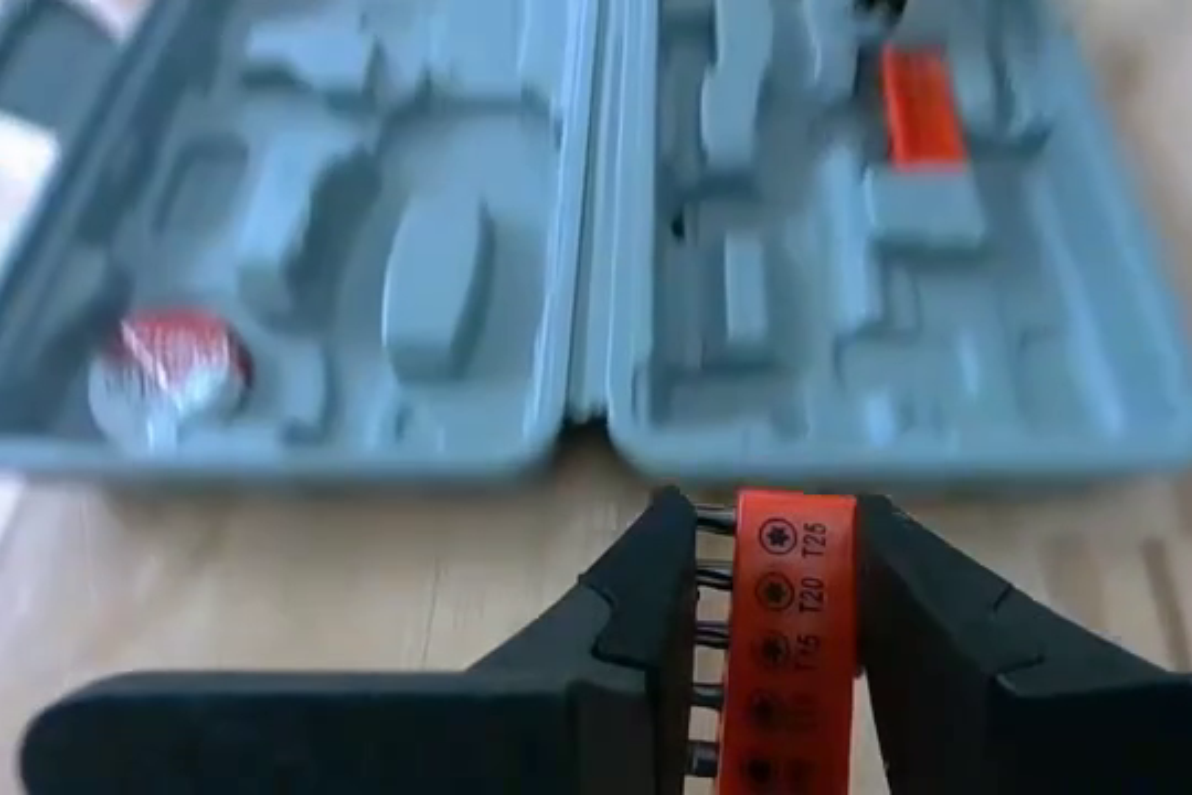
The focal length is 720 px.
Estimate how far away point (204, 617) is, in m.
0.14
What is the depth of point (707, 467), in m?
0.15
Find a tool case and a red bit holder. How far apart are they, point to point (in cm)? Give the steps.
Tool case: at (725, 228), depth ≈ 18.9 cm
Red bit holder: at (921, 107), depth ≈ 20.3 cm
Offset in the image plane ≈ 6.8 cm
Depth offset = 20.3 − 18.9 = 1.4 cm
Straight-line distance = √(offset in the image plane² + depth offset²) = √(6.8² + 1.4²) = 6.9 cm
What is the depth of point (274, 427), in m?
0.16
